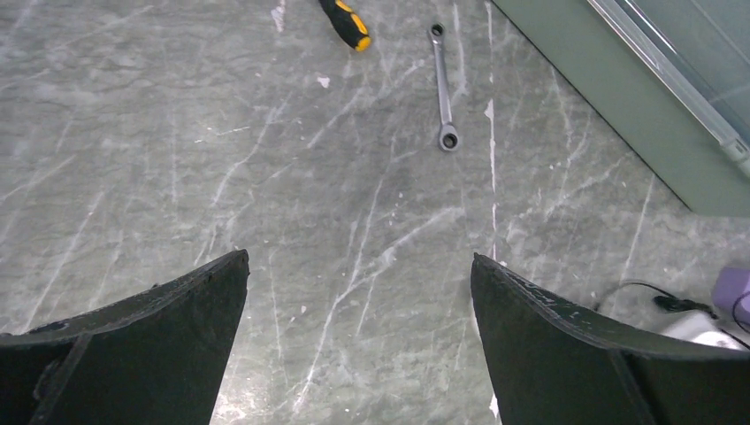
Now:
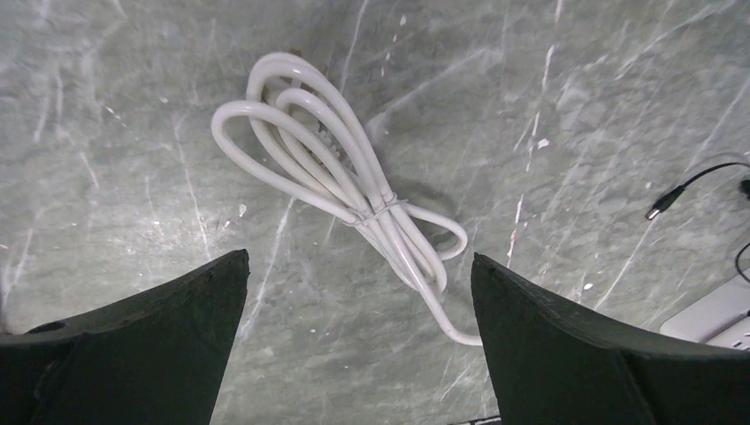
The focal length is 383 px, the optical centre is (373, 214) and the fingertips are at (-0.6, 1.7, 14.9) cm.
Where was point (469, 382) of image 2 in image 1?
out of view
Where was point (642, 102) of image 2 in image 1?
[567, 235]
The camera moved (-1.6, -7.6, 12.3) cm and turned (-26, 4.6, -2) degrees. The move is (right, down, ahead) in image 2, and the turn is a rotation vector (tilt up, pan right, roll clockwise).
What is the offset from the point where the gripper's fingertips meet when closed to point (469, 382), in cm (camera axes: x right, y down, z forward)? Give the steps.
Match in image 1: out of view, so can't triangulate
Depth ≈ 33.1 cm
Right of the camera = (x - centre x) · depth / focal length = (469 - 373) · 33.1 / 383 = 8.3 cm
Down from the camera = (y - centre y) · depth / focal length = (382 - 214) · 33.1 / 383 = 14.5 cm
Offset = (right, down, depth) - fingertips = (8.3, 14.5, 33.1) - (-0.6, 1.7, 14.9) = (8.9, 12.8, 18.2) cm
If I closed now, would that point be between the fingertips? no
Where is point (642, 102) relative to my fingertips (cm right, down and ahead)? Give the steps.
Match in image 1: (567, 235)
Lens distortion: small
Without the rotation = (567, 235) rotated by (26, -4.6, 2) degrees = (545, 62)
Disparity in x = 545 - 642 = -97 px
Pixels from centre = 545 - 373 = 172 px
Depth = (focal length · move right - pixels from centre · move ahead) / disparity = (383 · (-1.6) - 172 · 12.3) / (-97) = (-612.8 - 2115.6) / (-97) = -2728.4 / (-97) = 28.1 cm
Right of the camera ≈ 20.0 cm
Down from the camera ≈ -8.4 cm
Offset = (right, down, depth) - fingertips = (20.0, -8.4, 28.1) - (-0.6, 1.7, 14.9) = (20.6, -10.1, 13.2) cm
If I closed now, would that point be between the fingertips? no
